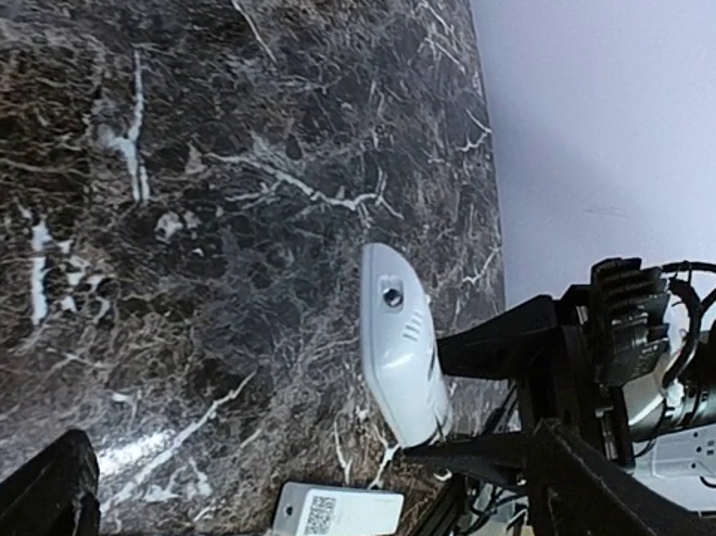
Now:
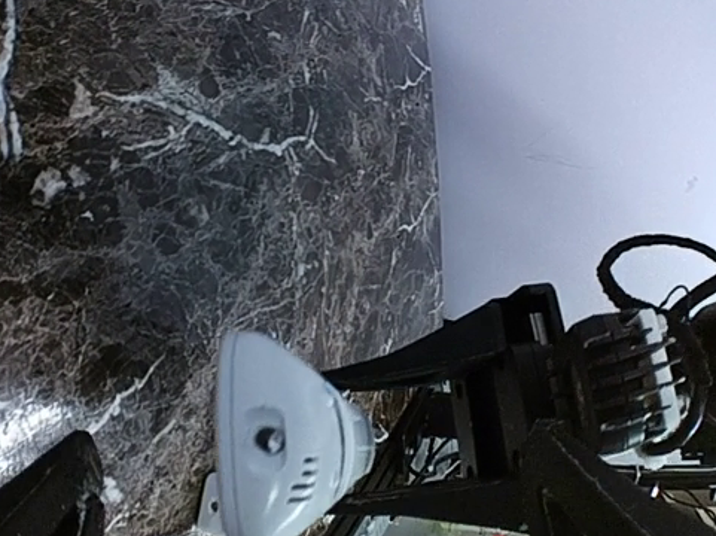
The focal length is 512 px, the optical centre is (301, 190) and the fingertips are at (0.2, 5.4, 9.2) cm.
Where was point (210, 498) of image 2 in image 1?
[285, 503]
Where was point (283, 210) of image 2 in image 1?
[357, 257]
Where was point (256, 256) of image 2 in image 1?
[333, 296]
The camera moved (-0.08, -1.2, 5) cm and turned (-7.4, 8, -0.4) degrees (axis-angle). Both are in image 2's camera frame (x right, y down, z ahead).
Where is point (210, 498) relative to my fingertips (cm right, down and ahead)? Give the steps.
In image 1: (285, 503)
Lens distortion: significant, but it mostly cancels in the depth
With the camera's turn undone = (285, 503) rotated by (7.4, -8, 0.4) degrees = (214, 422)
Shift in y = 422 - 498 = -76 px
Pixels from centre = 422 - 190 = 232 px
Depth = (focal length × move down - pixels from centre × move ahead) / shift = (512 × (-1.2) - 232 × 5) / (-76) = (-614.4 - 1160) / (-76) = -1774.4 / (-76) = 23.3 cm
Right of the camera ≈ -4.8 cm
Down from the camera ≈ 16.1 cm
From the fingertips = (right, down, depth) - fingertips = (-4.8, 16.1, 23.3) - (0.2, 5.4, 9.2) = (-5.0, 10.7, 14.1) cm
Would closing now pinch that exact spot? no
